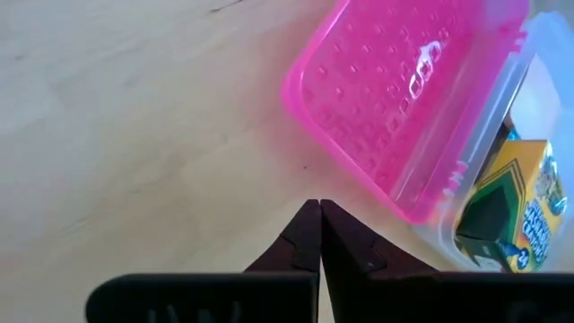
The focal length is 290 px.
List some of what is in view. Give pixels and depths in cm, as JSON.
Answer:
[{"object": "green-and-yellow cardboard crayon box", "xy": [511, 211], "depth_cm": 19.5}]

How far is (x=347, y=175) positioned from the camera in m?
0.195

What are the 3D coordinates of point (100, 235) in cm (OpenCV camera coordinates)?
(-8.9, 3.4, 13.6)

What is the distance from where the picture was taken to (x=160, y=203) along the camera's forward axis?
0.147 m

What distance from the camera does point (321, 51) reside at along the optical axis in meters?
0.175

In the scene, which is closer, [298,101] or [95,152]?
[95,152]

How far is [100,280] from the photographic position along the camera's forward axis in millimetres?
137

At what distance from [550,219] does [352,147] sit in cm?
16.7

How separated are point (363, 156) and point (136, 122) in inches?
5.39

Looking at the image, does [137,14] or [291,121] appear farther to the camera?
[291,121]

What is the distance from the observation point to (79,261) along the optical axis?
0.133 m

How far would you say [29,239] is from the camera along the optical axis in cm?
12.5

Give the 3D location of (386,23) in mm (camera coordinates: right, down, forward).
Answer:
(66, -96, 197)

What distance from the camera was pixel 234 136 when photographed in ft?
0.531

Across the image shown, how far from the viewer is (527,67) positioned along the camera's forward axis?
0.787ft

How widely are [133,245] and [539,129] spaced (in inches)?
13.32

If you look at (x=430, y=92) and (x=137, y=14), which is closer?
(x=137, y=14)
